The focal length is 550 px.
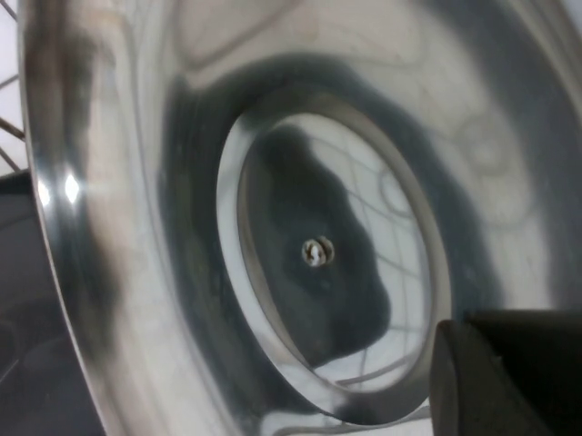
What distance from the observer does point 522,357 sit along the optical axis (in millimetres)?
102

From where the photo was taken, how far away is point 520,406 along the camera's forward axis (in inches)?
3.10

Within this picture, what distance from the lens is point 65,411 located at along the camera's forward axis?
0.284m

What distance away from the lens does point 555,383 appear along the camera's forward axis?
0.323 feet

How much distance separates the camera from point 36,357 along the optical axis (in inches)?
11.26

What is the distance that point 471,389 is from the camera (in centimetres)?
8.3

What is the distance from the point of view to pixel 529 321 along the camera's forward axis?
0.106m

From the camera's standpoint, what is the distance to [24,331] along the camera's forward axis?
0.940ft

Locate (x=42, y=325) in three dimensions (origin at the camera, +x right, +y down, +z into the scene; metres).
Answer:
(-0.129, 0.053, 0.291)

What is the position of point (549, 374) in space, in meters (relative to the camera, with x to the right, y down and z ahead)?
(0.049, 0.028, 0.103)

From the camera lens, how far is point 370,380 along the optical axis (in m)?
0.127

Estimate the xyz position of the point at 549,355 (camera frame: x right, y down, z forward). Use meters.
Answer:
(0.048, 0.024, 0.101)
